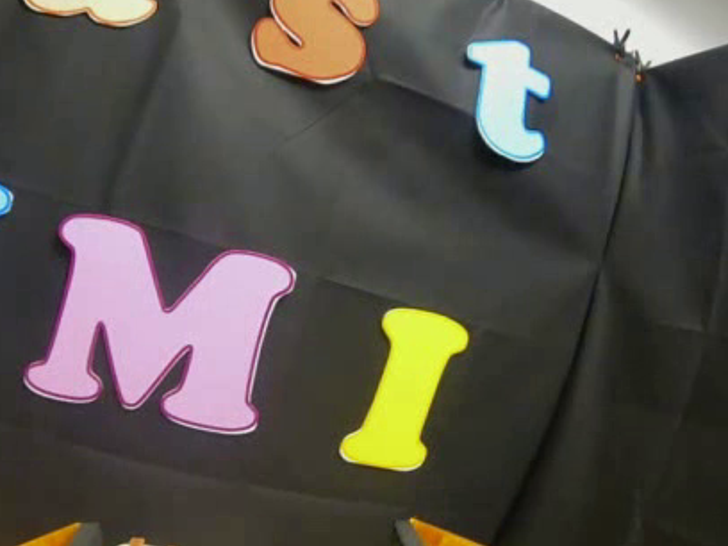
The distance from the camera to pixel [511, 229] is 1006 millimetres.
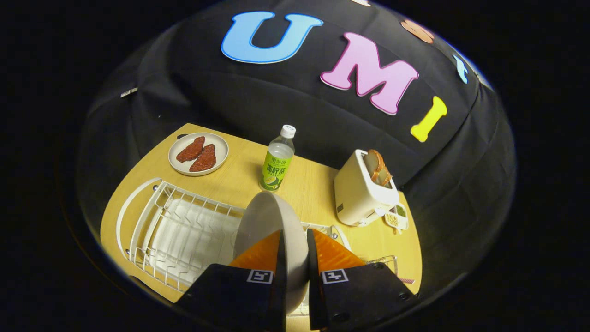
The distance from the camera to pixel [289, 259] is 82 millimetres.
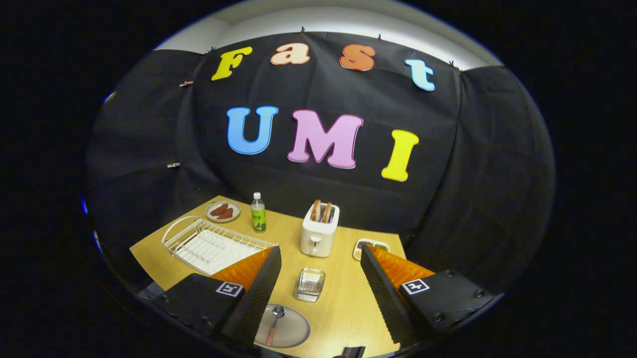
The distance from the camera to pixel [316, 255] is 552 millimetres.
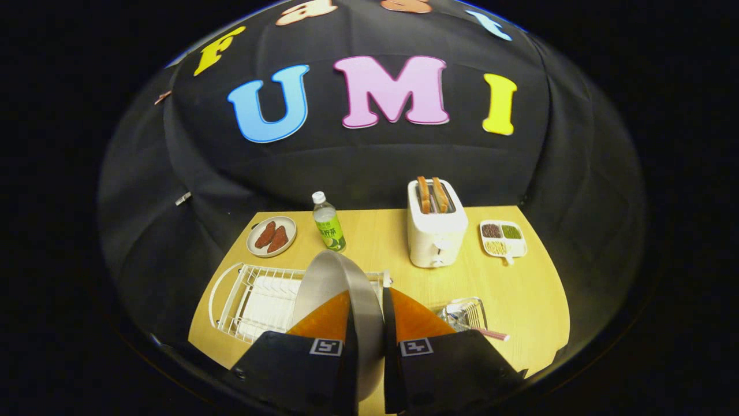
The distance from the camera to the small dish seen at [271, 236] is 572 millimetres.
